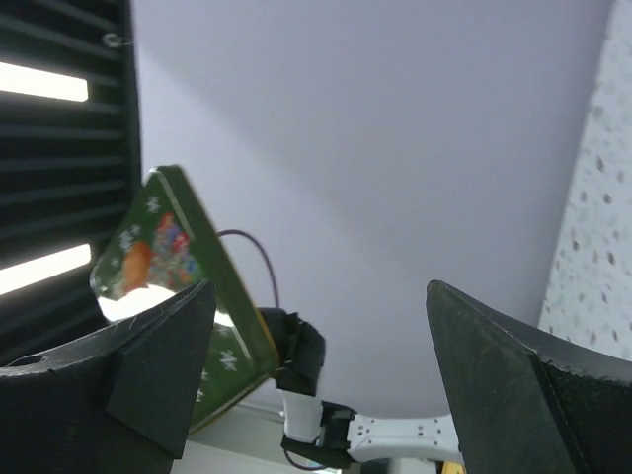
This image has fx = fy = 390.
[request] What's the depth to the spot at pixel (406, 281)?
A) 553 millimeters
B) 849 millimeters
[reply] B)
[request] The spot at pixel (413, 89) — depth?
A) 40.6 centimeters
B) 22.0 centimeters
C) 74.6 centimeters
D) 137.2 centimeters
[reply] C)
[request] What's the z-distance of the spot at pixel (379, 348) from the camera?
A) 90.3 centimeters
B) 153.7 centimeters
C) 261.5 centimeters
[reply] A)
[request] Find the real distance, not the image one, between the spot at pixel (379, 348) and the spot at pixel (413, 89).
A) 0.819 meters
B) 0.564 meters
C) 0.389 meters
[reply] B)
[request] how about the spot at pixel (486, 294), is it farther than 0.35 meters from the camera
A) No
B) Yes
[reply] B)
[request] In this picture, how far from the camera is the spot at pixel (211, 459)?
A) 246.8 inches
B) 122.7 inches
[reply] B)
